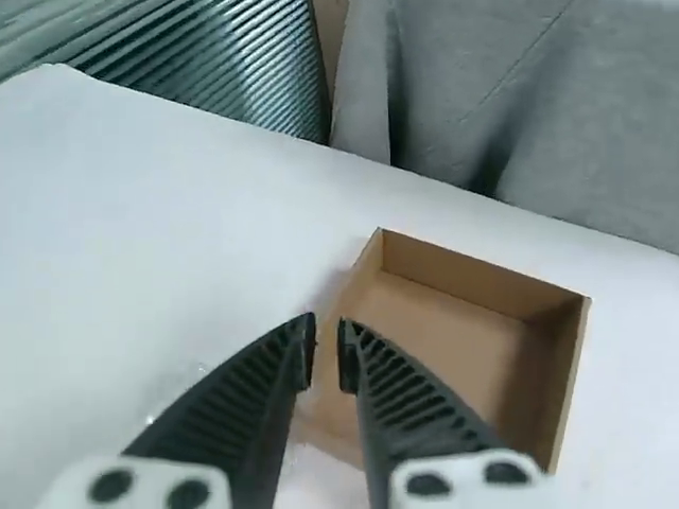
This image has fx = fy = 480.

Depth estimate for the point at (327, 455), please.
About 12.0 inches.
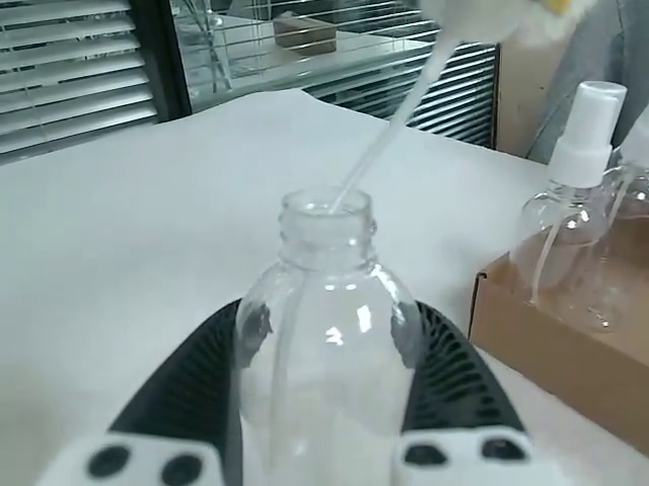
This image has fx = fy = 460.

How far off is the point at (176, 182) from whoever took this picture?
Depth: 18.3 inches.
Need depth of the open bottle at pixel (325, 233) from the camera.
I'd say 4.3 inches.
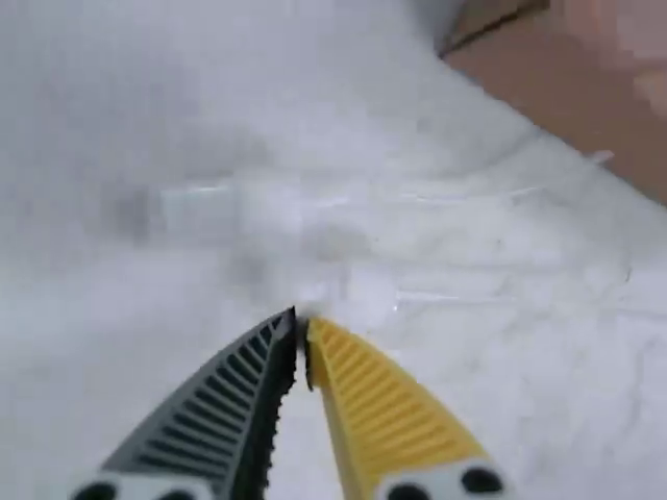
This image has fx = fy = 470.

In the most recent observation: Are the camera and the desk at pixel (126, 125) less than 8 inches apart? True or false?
True.
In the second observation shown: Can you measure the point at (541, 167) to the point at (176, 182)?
I'd say 15.1 inches.
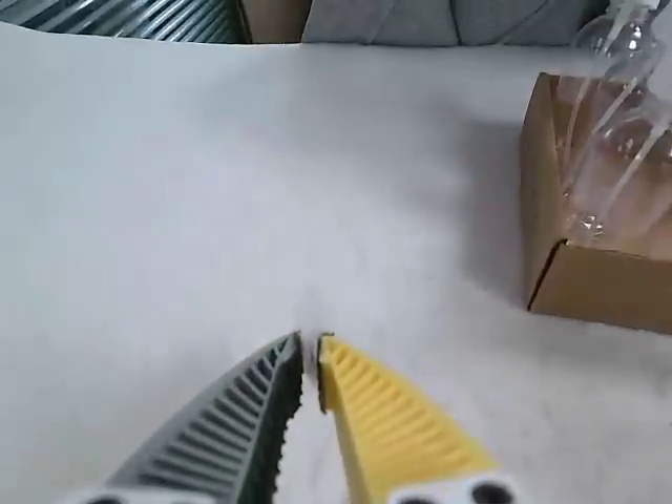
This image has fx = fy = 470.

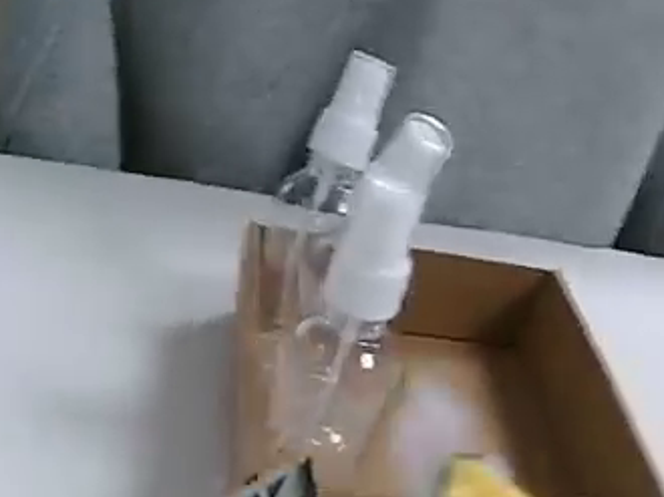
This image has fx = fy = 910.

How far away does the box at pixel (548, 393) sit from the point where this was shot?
Looks like 16.0 inches.
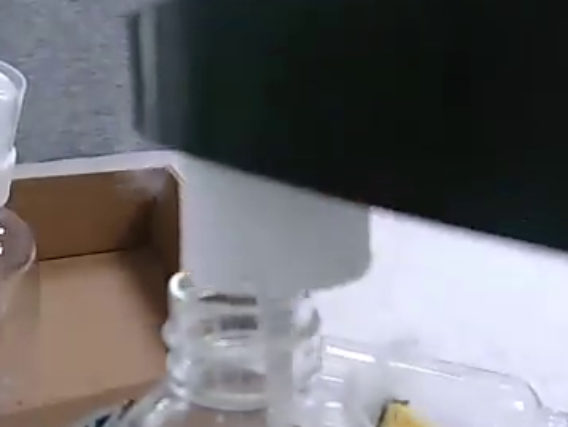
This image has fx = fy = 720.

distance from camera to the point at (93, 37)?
17.9 inches.
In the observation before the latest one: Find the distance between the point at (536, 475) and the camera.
Close to 14.8 inches.
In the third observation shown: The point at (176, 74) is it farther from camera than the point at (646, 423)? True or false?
False.
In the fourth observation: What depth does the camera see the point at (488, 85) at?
Its depth is about 15.2 inches.
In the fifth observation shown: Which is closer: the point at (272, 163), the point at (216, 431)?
Pretty sure it's the point at (216, 431).
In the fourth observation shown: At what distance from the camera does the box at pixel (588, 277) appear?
Its depth is about 8.5 inches.
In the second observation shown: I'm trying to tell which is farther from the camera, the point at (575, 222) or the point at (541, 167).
The point at (541, 167) is further away.
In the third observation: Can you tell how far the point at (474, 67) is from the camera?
It's 6.3 inches away.
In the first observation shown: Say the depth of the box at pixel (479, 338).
The depth is 13.8 inches.
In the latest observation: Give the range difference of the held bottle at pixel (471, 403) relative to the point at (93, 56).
About -4.6 inches.
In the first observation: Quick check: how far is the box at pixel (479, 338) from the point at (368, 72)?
Somewhere around 10.2 inches.
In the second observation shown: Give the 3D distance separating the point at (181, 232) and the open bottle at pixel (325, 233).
Roughly 12.0 inches in a straight line.
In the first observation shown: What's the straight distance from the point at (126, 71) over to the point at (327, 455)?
Best guess: 26.8 inches.
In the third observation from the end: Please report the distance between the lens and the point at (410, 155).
It's 12.8 inches away.
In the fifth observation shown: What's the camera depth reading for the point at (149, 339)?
I'd estimate 16.1 inches.
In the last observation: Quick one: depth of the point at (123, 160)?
Close to 19.6 inches.
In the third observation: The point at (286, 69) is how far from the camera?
6.1 inches from the camera.
